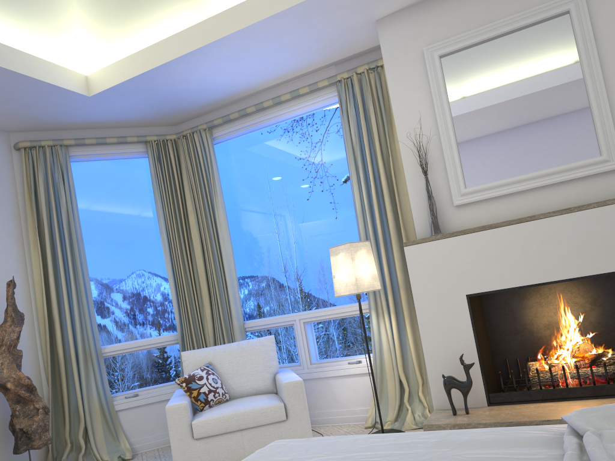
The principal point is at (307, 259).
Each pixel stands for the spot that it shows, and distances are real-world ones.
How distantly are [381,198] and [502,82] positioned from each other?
1.05 m

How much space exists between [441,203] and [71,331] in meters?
2.71

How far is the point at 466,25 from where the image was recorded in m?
3.00

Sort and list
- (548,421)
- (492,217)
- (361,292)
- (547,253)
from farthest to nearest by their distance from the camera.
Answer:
1. (361,292)
2. (492,217)
3. (547,253)
4. (548,421)

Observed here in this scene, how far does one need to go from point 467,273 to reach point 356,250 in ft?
2.27

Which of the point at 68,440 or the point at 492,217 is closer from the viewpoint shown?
the point at 492,217

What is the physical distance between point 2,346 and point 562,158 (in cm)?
349

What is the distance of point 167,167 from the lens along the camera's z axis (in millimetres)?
4281

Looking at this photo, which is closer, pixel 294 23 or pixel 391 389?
pixel 294 23

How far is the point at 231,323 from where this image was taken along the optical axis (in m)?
4.10

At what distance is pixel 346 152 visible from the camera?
12.1 feet

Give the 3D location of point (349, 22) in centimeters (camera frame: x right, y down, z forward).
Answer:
(25, -142, 320)

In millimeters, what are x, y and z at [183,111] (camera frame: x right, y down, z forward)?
(-959, -1143, 4113)

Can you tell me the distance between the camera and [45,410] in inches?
137

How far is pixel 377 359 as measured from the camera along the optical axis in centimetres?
355

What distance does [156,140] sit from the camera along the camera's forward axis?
4.24m

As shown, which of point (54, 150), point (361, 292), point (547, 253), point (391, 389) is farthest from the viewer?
point (54, 150)

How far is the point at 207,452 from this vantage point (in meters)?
2.99

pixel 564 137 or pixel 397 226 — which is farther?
pixel 397 226

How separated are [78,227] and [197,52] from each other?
5.39 ft

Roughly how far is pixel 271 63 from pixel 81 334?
2342mm

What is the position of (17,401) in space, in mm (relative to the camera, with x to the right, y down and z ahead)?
(-1854, 910, 3402)

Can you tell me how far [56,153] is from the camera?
13.1 ft
